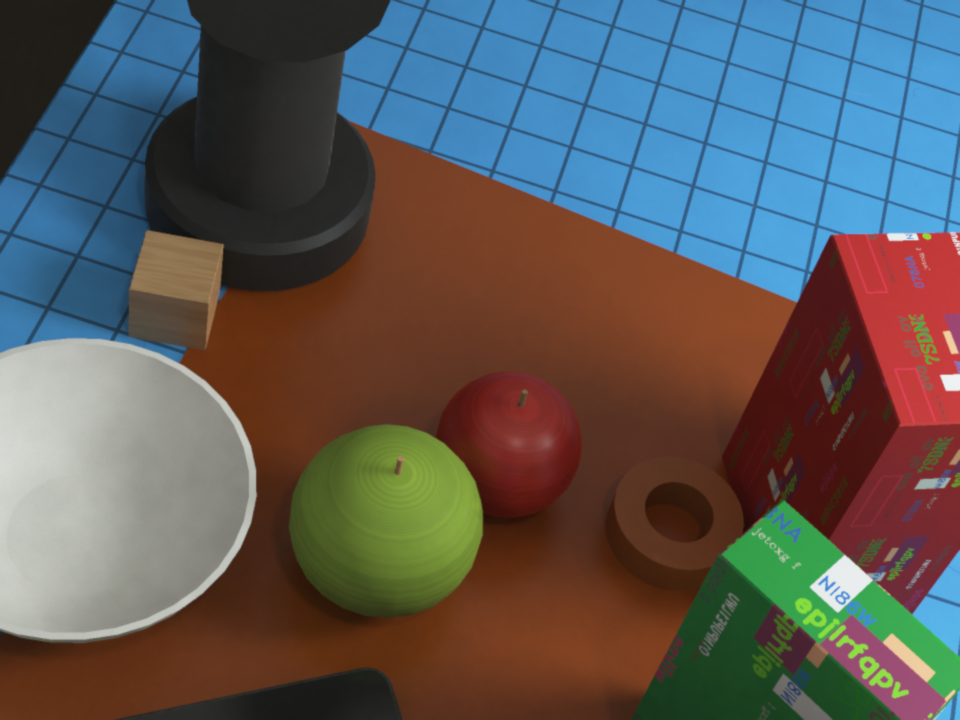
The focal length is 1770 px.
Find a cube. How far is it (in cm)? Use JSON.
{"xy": [175, 290], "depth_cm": 80.7}
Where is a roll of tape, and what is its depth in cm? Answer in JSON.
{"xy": [681, 492], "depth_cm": 81.6}
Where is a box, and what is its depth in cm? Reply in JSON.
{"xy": [865, 410], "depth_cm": 69.1}
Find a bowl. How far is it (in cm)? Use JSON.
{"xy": [113, 489], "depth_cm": 77.7}
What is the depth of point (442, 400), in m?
0.840
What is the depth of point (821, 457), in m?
0.733
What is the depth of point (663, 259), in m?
0.917
